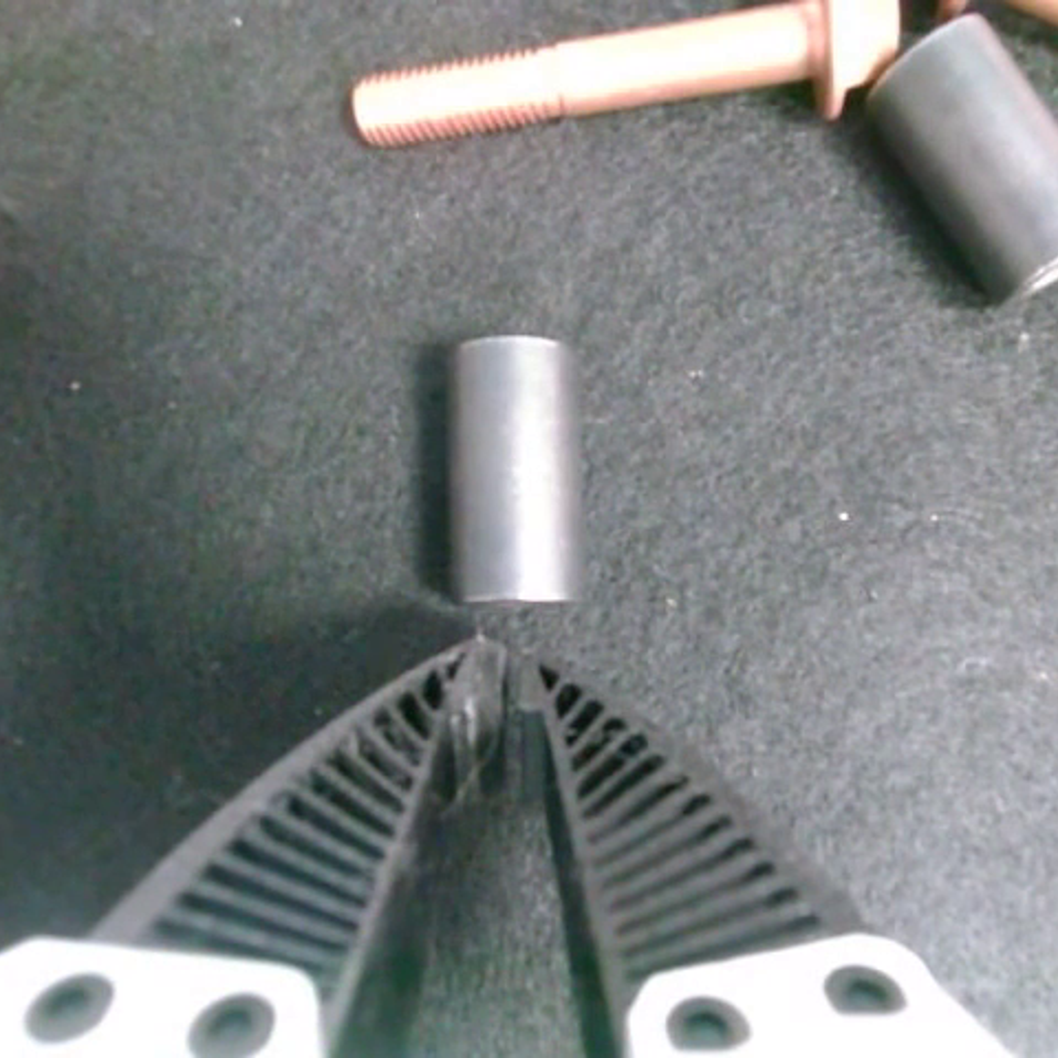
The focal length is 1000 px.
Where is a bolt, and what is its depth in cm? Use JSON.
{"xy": [609, 76], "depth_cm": 14.5}
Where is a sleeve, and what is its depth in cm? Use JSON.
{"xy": [514, 468], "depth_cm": 13.3}
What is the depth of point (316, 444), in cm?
15.0
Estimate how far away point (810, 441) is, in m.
0.146
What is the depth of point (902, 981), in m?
0.076
